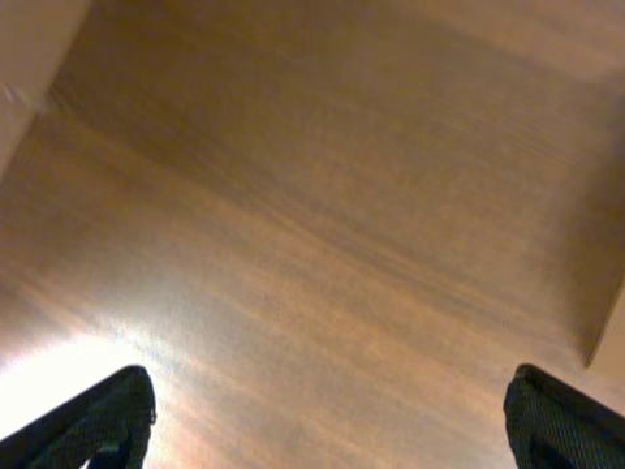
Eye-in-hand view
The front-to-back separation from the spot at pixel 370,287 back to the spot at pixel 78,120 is 9cm.
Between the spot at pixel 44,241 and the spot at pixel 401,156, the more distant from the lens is the spot at pixel 44,241.
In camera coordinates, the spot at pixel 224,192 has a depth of 48cm.
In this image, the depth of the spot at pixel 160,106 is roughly 51cm.
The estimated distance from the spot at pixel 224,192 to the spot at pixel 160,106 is 13cm.
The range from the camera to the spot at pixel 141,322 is 49cm.
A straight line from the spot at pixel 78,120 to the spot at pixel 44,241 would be 15cm long.
